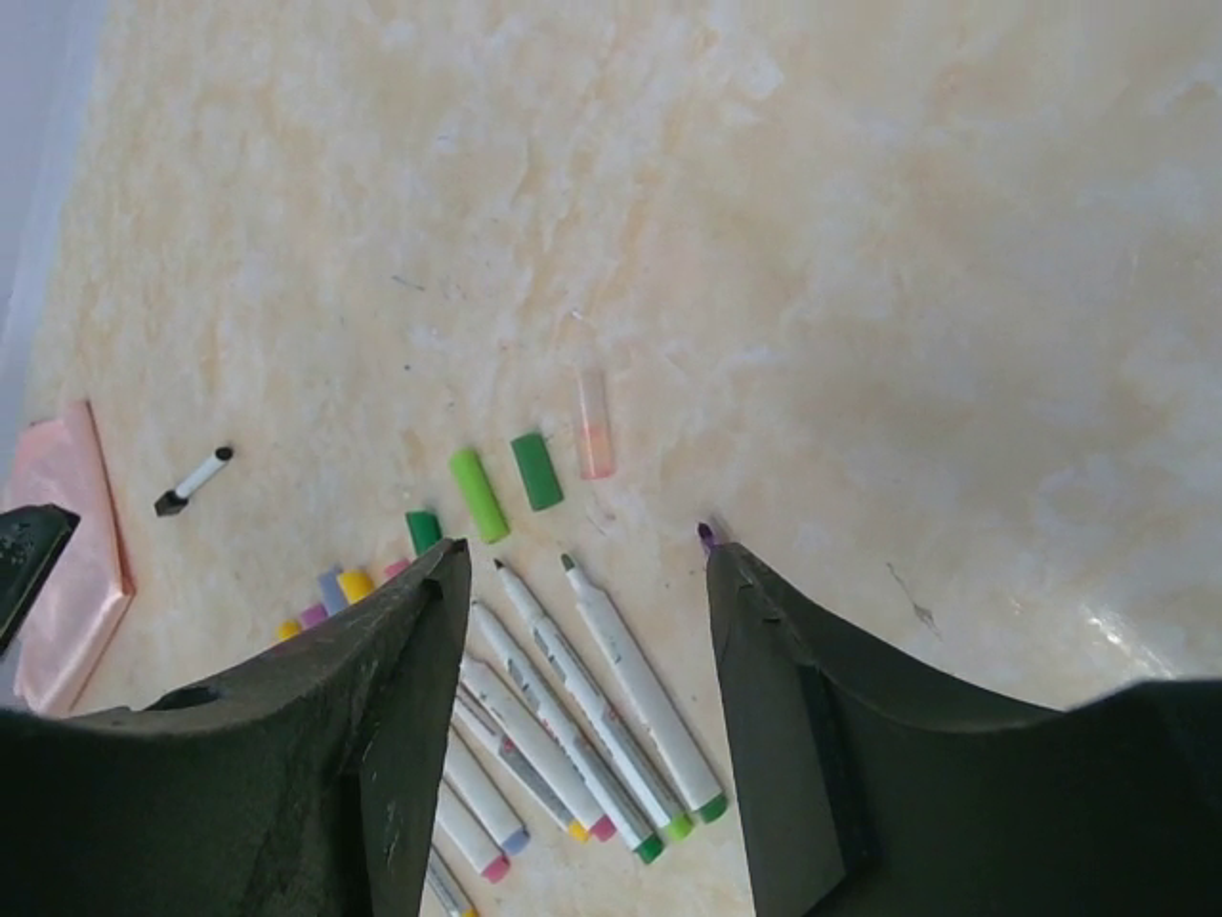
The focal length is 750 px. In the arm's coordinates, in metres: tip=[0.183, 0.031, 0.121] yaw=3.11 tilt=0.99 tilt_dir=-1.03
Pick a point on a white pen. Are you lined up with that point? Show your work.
White pen: pixel (638, 772)
Where the gripper would land if lowered straight down: (822, 504)
Error right in the picture ≈ -0.067 m
Error up in the picture ≈ -0.110 m
Picture right, in the arm's axes = (cos(yaw), sin(yaw)) = (cos(3.11), sin(3.11)) = (-1.000, 0.032)
Picture up, in the arm's axes = (-sin(yaw), cos(yaw)) = (-0.032, -1.000)
Move = error right × picture right + error up × picture up = -0.067 × (-1.000, 0.032) + (-0.110) × (-0.032, -1.000) = (0.071, 0.108) m
Target = tip + move = (0.183, 0.031) + (0.071, 0.108) = (0.254, 0.139) m
Length of the move = √(0.071² + 0.108²) = 0.129 m
Lined up (within 0.02 m)? 0.129 ≥ 0.02, so no
